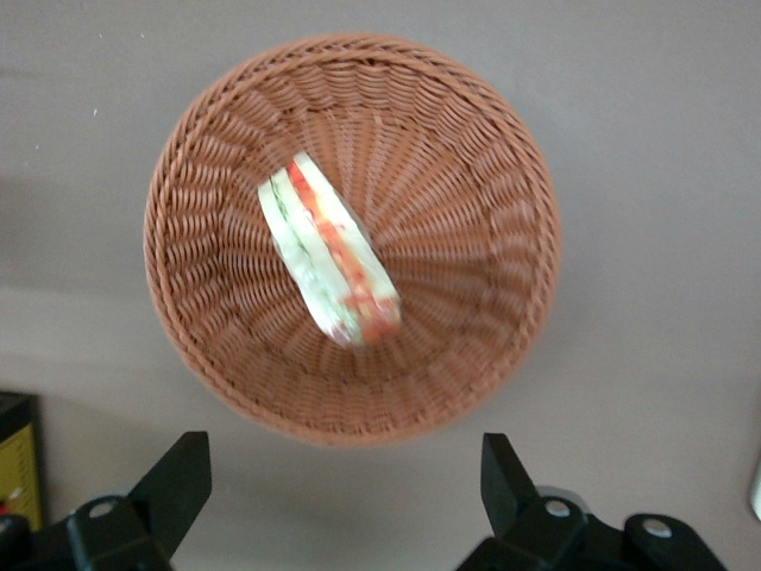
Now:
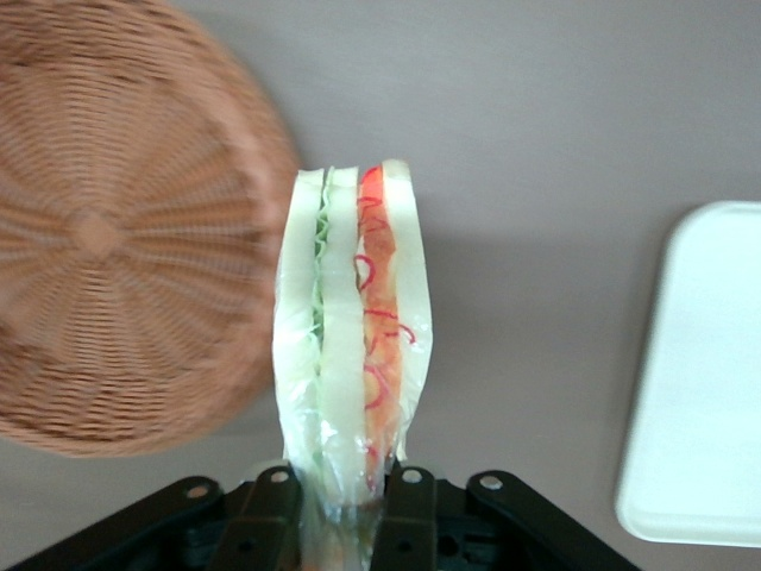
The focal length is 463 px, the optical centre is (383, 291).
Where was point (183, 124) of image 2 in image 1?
[444, 166]
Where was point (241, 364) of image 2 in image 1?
[476, 369]
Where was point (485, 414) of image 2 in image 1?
[650, 420]
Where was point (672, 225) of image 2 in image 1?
out of view
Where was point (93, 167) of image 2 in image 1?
[358, 196]
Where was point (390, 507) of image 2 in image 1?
on the gripper
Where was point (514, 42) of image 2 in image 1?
[717, 116]
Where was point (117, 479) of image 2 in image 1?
[315, 469]
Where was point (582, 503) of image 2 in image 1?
[723, 503]
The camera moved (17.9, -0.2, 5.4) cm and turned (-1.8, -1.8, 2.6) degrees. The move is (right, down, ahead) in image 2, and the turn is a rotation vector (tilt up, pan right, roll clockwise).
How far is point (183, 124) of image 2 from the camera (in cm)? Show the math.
In image 1: (444, 166)
Lens distortion: small
Corrected for the turn = (444, 166) rotated by (1.8, 1.8, -2.6) degrees = (453, 147)
Disparity in x = 453 - 183 = 270 px
Pixels from centre = 453 - 383 = 70 px
Depth = (focal length * move right - pixels from centre * move ahead) / disparity = (463 * 17.9 - 70 * 5.4) / 270 = (8287.7 - 378) / 270 = 7909.7 / 270 = 29.3 cm
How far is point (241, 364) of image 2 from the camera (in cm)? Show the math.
In image 1: (476, 369)
Lens distortion: small
Corrected for the turn = (476, 369) rotated by (1.8, 1.8, -2.6) degrees = (494, 350)
Disparity in x = 494 - 241 = 253 px
Pixels from centre = 494 - 383 = 111 px
Depth = (focal length * move right - pixels from centre * move ahead) / disparity = (463 * 17.9 - 111 * 5.4) / 253 = (8287.7 - 599.4) / 253 = 7688.3 / 253 = 30.4 cm
